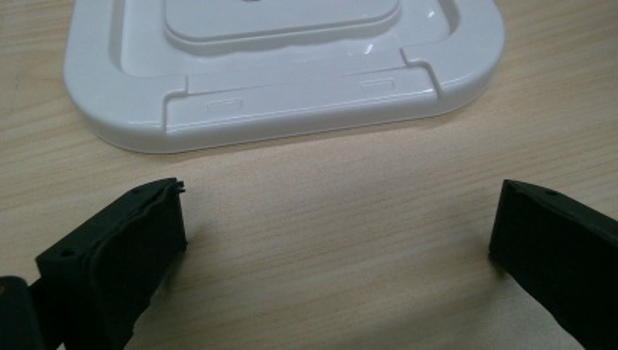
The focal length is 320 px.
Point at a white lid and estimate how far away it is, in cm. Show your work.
Position in the image: (196, 73)
Endpoints: (66, 76), (489, 76)
Size in pixels = 489 - 66 = 423 px
Physical size: about 15.4 cm
Distance from the camera = focal length * physical size / size in pixels = 320 * 15.4 / 423 = 11.7 cm
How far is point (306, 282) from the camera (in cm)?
9.5
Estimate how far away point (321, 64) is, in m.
0.120
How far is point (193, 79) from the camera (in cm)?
11.5
